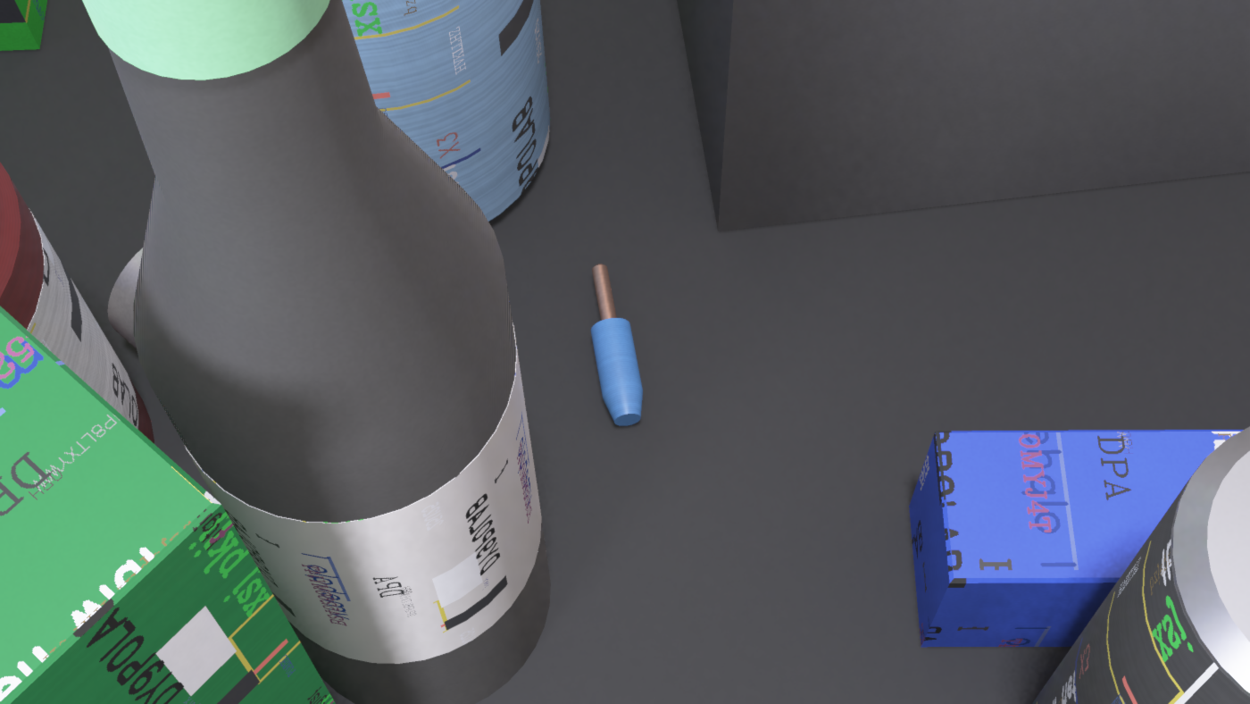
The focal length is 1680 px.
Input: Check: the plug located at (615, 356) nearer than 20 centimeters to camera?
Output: no
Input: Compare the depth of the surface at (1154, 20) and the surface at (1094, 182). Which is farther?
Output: surface at (1094, 182)
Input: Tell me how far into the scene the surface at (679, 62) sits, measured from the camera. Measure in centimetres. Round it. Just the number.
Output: 46
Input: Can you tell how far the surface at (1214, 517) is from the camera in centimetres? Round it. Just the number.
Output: 25
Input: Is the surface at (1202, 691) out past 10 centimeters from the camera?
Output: yes
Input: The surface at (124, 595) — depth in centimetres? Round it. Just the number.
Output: 22
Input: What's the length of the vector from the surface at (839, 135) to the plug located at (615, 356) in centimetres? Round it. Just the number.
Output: 8
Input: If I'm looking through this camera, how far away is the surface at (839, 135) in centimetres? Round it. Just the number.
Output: 41
